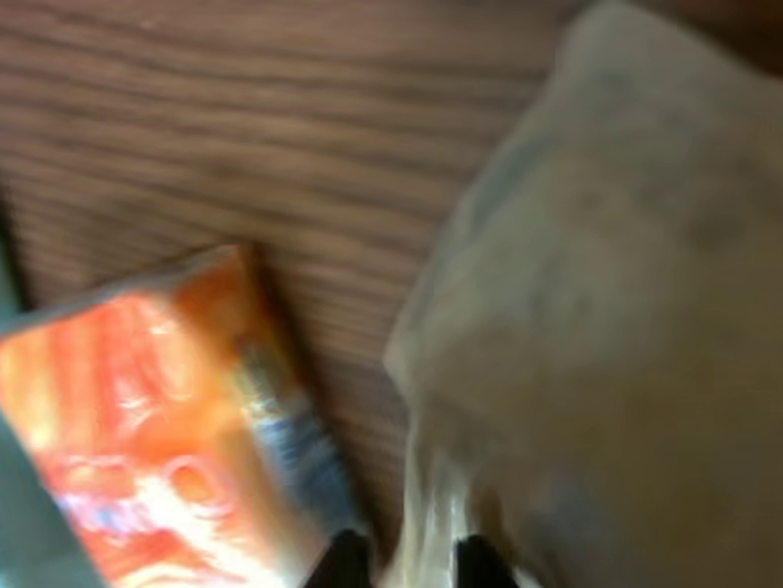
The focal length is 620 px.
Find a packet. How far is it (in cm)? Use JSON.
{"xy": [141, 380], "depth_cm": 9.5}
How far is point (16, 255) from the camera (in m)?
0.137
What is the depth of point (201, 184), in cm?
10.8
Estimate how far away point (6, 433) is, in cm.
13.5
